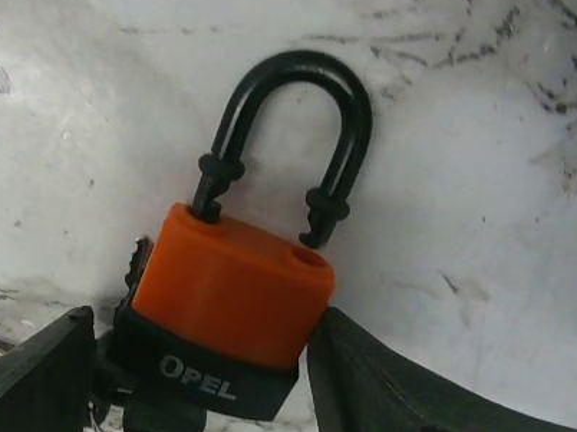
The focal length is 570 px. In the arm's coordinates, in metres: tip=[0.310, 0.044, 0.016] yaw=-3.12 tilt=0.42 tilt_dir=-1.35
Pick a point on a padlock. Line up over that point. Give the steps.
Padlock: pixel (218, 315)
Spot straight below the gripper: (203, 320)
Error right in the picture ≈ 0.006 m
Error up in the picture ≈ 0.013 m
Picture right, in the arm's axes = (cos(yaw), sin(yaw)) = (cos(-3.12), sin(-3.12)) = (-1.000, -0.022)
Picture up, in the arm's axes = (-sin(yaw), cos(yaw)) = (0.022, -1.000)
Move = error right · picture right + error up · picture up = 0.006 · (-1.000, -0.022) + 0.013 · (0.022, -1.000) = (-0.006, -0.013) m
New position = tip + move = (0.310, 0.044) + (-0.006, -0.013) = (0.304, 0.031) m
Distance to move = √((-0.006)² + (-0.013)²) = 0.014 m
Already lined up (within 0.02 m)? 0.014 < 0.02, so yes
